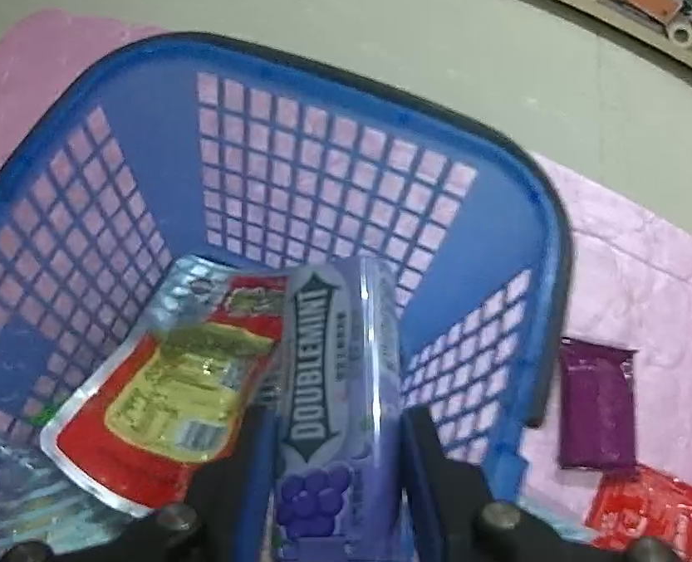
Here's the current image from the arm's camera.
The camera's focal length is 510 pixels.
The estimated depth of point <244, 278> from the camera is 10in.
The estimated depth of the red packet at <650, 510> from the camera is 9in.
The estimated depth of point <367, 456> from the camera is 4in.
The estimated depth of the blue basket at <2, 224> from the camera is 5in.
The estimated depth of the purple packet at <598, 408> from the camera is 10in.
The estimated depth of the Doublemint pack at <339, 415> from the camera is 4in.
